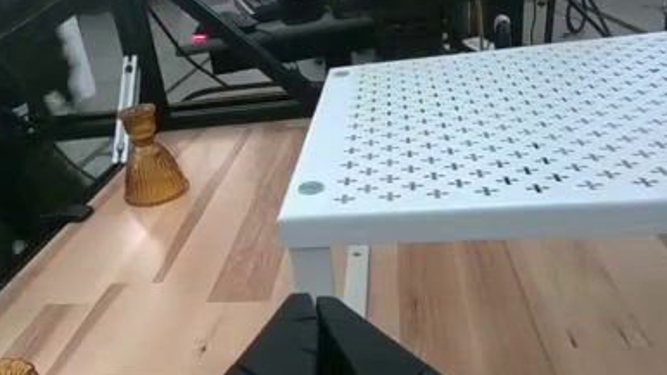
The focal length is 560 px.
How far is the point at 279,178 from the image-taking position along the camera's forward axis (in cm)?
57.7

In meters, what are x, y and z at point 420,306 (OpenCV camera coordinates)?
(0.054, 0.076, 0.364)

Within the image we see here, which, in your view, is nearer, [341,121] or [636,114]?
[636,114]

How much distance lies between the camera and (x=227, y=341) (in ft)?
1.14

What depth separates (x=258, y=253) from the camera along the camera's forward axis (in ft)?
1.46

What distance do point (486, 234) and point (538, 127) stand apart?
7.9 centimetres

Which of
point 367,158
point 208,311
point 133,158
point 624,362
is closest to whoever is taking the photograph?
point 367,158

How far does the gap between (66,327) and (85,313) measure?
18 mm

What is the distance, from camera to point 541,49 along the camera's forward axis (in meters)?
0.36

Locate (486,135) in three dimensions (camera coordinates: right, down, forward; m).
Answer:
(0.063, -0.021, 0.247)

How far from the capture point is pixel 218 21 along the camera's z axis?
0.70 metres

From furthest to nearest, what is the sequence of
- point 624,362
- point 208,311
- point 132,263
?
point 132,263, point 208,311, point 624,362

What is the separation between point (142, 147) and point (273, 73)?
0.777ft

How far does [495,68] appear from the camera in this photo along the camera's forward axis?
13.36 inches

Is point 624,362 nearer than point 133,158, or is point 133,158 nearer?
point 624,362

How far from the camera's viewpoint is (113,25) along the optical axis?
80.5 cm

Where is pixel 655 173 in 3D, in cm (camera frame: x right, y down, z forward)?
(10.5, -0.4, 19.9)

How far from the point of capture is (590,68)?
0.32 metres

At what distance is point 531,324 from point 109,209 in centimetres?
40.7

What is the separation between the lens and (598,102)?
0.27 meters

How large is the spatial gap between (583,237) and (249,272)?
276mm

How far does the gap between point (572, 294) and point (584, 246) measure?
0.205 ft

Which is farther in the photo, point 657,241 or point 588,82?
point 657,241
